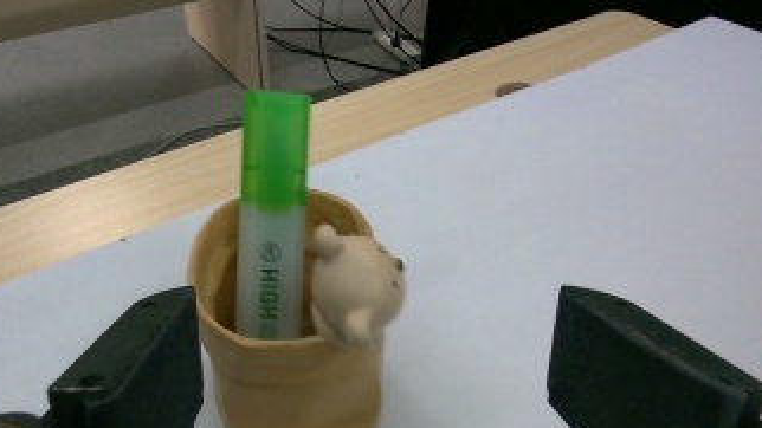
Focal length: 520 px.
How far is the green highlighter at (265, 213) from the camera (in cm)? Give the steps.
Actual span ~ 2.4 cm
Edge pixels: (240, 213), (307, 215)
Span in the image = sqrt((307 - 240)**2 + (215 - 213)**2) = 67 px
Distance = focal length * actual span / span in the image = 520 * 2.4 / 67 = 18.6 cm
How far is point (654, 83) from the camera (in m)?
0.438
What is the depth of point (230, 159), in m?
0.382
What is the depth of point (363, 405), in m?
0.181
